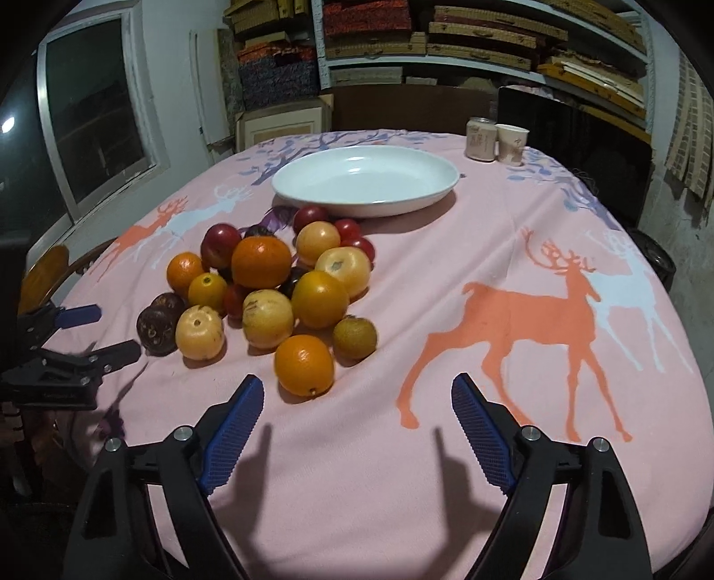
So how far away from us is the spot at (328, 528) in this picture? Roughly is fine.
It's roughly 10 cm from the lens.
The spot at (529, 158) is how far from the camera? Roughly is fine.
Close to 49 cm.
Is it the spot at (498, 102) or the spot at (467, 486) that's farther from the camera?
The spot at (498, 102).
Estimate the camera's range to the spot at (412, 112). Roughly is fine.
I'd estimate 114 cm.
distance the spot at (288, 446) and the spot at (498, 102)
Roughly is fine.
I get 149 cm.
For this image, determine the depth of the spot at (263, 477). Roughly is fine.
Estimated at 12 cm.
